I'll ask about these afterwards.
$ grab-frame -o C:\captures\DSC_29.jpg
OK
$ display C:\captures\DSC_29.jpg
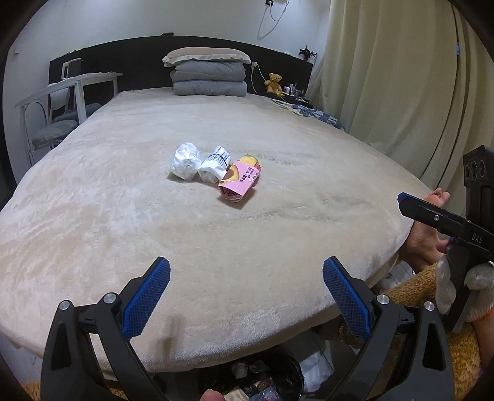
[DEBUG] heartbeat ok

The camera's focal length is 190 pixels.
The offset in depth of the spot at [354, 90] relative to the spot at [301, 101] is -0.53 metres.
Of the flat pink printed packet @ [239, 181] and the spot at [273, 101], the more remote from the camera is the spot at [273, 101].
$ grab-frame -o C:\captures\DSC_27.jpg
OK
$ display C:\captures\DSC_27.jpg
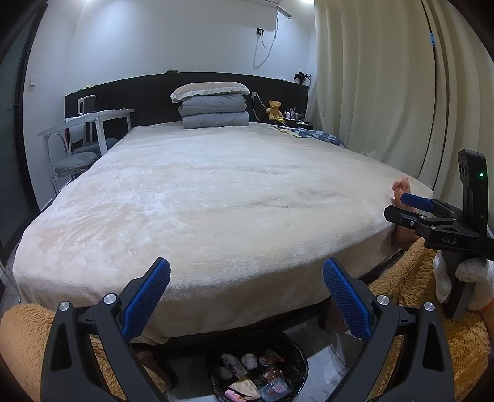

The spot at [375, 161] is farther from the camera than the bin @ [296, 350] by 0.51 metres.
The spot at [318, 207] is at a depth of 0.39 metres.
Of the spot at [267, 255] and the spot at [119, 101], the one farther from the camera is the spot at [119, 101].
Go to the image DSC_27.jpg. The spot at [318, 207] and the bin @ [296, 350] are 0.37 metres apart.
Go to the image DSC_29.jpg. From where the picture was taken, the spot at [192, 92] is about 1.22 metres away.
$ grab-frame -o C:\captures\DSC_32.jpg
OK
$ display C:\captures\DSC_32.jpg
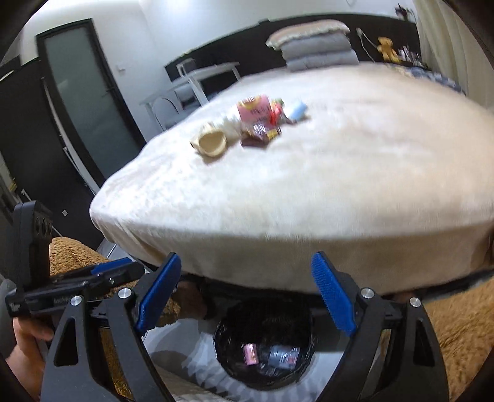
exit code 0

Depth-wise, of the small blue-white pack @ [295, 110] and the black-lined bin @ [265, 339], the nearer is the small blue-white pack.
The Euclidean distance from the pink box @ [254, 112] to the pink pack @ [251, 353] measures 0.58 metres.
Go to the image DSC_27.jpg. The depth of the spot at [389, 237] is 0.46 metres.
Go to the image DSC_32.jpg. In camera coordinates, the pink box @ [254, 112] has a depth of 0.32 metres.
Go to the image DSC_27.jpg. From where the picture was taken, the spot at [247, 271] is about 0.25 metres away.
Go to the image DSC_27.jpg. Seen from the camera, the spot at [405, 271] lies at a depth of 0.25 metres.
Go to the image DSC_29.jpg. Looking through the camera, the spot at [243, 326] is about 0.15 metres away.
